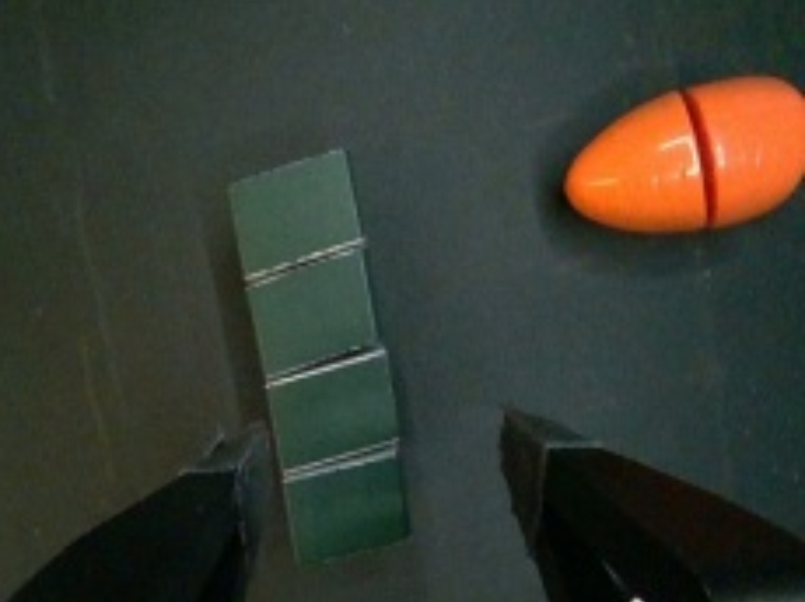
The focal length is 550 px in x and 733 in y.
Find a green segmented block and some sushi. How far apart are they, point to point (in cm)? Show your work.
Green segmented block: at (313, 358), depth: about 16.5 cm
Sushi: at (694, 155), depth: about 17.6 cm
Difference in the image plane: about 13.2 cm
Depth difference = 17.6 - 16.5 = 1.1 cm
Straight-line distance = sqrt(difference in the image plane^2 + depth difference^2) = sqrt(13.2^2 + 1.1^2) = 13.2 cm
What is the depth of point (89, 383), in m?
0.195
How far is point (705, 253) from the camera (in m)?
0.205
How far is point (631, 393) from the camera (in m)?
0.205
